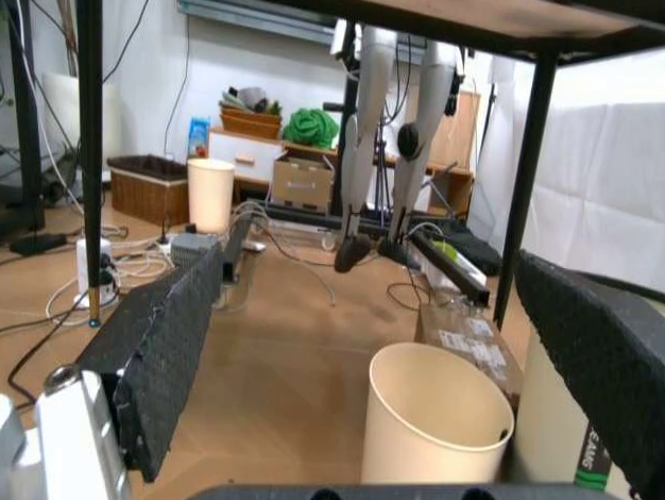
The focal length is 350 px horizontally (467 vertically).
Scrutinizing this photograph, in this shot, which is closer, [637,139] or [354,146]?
[354,146]

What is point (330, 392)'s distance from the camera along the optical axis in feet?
3.17

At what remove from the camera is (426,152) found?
123.2 cm

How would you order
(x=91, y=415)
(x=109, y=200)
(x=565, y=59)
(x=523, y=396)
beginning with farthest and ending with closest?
(x=109, y=200)
(x=565, y=59)
(x=523, y=396)
(x=91, y=415)

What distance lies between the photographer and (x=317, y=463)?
2.476 ft

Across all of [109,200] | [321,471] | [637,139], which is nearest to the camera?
[321,471]

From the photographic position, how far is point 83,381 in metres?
0.07

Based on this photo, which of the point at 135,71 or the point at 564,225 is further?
the point at 135,71

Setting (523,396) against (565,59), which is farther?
(565,59)

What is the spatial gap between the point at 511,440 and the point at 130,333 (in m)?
0.57

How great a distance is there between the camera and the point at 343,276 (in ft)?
5.65

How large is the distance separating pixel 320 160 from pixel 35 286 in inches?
62.06

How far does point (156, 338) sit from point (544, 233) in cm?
199.8

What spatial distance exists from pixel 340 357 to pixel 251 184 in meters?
1.47

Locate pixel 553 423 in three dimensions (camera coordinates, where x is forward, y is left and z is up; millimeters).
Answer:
(418, -273, -160)

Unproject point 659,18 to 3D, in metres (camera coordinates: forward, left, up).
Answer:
(0.583, -0.556, 0.294)

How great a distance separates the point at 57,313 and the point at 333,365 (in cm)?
85.6

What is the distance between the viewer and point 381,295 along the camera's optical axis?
159.4cm

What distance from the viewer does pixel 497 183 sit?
2.21m

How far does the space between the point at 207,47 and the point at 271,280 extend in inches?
62.58

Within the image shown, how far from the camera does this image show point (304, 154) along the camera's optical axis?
7.536 ft

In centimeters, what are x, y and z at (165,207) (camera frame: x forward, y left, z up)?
(181.9, 88.7, 16.9)

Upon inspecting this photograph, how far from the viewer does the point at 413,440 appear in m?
0.47
